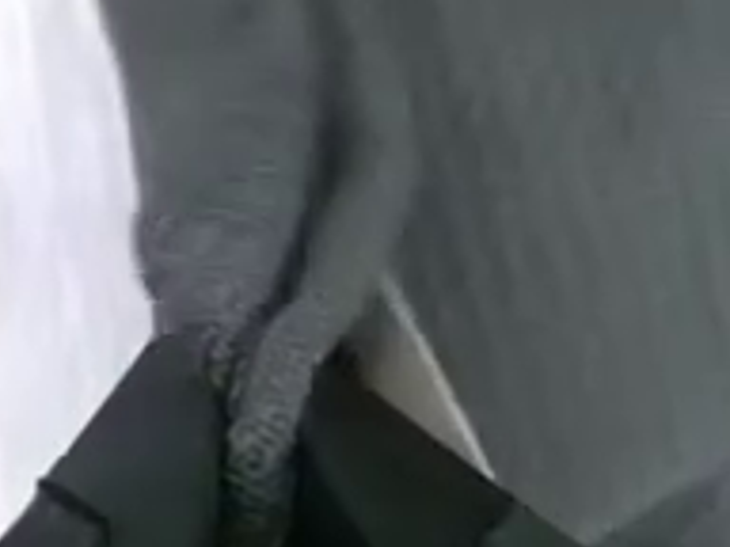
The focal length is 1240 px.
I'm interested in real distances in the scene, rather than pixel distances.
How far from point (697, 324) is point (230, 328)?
6.6 cm

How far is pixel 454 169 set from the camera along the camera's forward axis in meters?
0.138

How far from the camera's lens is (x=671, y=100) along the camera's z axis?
143 mm

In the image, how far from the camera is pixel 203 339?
0.317ft

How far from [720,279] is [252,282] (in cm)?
6.6

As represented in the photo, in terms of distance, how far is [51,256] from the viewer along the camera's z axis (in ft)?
0.560

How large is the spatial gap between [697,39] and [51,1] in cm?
8.6

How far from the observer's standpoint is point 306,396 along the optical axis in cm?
9.3

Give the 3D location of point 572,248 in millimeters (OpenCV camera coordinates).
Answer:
(22, -3, 141)

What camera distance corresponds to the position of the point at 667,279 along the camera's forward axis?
0.142m

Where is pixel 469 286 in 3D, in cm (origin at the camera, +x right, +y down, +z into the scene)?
(1.0, 0.1, 13.8)

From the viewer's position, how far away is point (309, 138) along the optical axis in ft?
0.340

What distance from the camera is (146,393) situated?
90mm

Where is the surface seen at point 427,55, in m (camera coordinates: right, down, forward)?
(0.006, -0.024, 0.138)

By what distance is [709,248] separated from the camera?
0.143 metres
